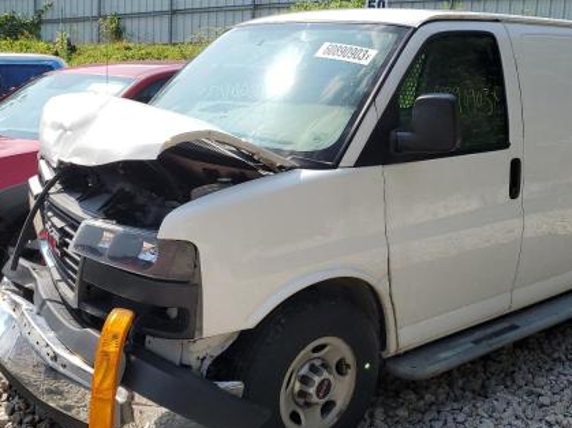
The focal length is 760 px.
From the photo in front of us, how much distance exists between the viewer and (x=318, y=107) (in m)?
3.68

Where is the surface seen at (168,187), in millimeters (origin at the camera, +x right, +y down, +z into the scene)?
(-519, -118, 3423)

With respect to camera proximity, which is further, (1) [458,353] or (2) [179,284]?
(1) [458,353]

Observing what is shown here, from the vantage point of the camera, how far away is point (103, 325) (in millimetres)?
3389

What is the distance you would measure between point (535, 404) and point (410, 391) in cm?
73

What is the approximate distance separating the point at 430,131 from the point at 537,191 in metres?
1.27

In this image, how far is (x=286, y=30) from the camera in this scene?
4315mm

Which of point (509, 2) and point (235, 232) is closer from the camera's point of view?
point (235, 232)

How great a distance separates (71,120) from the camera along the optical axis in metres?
3.64

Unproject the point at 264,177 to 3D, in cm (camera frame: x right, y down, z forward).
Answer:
(-9, -16, 329)

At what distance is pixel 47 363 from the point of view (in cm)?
337

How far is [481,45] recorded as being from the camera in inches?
163

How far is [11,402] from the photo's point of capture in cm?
421

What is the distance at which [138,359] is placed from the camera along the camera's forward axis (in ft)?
10.0

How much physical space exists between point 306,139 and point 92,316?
4.15ft

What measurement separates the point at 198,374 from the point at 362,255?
923 millimetres

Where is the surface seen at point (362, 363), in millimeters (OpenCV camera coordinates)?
(362, 708, 3571)

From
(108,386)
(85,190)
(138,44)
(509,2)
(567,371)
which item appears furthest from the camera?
(138,44)

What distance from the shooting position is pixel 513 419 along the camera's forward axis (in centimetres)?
410

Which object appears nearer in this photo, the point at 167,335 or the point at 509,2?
the point at 167,335

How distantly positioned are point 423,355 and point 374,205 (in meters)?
0.93

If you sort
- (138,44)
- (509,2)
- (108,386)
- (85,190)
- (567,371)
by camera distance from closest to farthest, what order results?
(108,386)
(85,190)
(567,371)
(509,2)
(138,44)

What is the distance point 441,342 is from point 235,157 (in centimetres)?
164
